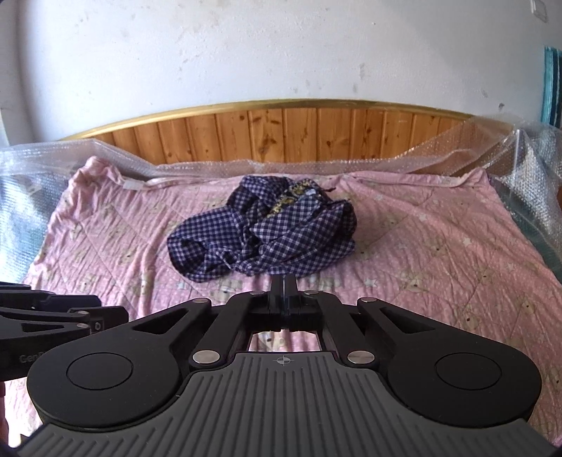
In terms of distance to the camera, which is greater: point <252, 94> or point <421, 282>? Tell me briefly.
I think point <252, 94>.
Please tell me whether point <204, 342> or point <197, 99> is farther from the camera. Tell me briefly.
My answer is point <197, 99>.
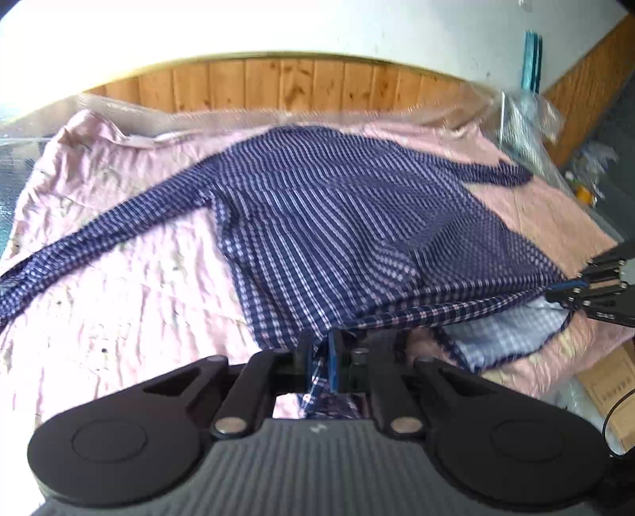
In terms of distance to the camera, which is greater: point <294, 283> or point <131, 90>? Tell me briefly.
I think point <131, 90>.
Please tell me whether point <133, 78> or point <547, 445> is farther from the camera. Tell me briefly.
My answer is point <133, 78>.
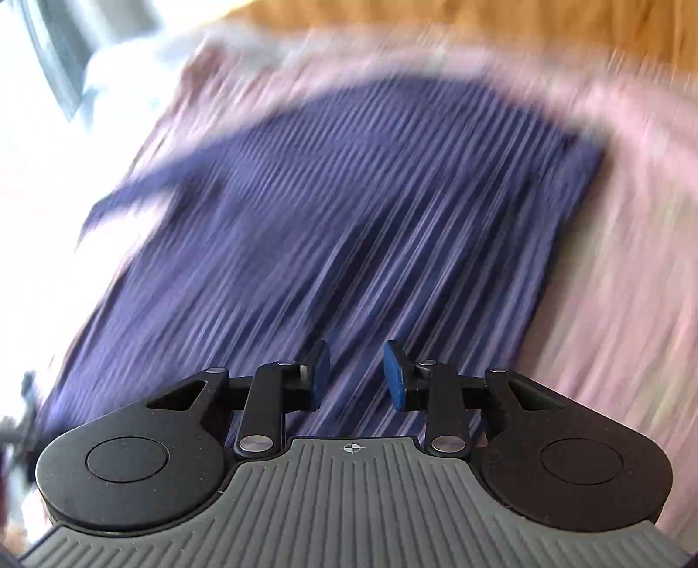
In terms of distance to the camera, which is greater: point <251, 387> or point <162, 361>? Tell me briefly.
I think point <162, 361>.
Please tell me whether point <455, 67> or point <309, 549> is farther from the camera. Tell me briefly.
My answer is point <455, 67>.
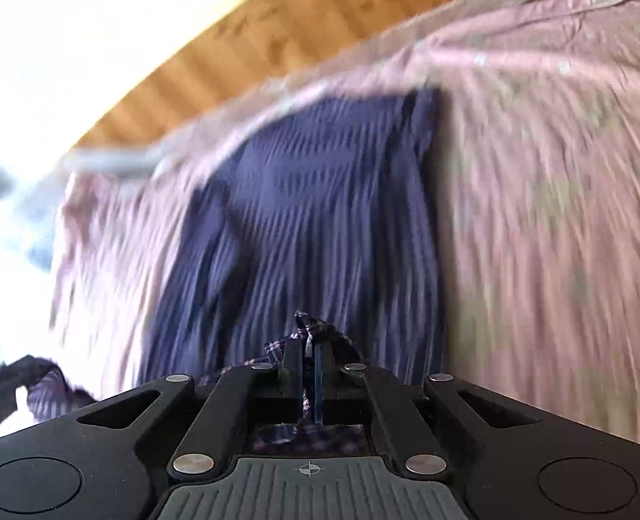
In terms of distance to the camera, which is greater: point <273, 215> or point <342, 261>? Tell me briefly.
I think point <273, 215>.
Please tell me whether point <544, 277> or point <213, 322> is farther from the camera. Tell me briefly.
My answer is point <213, 322>.
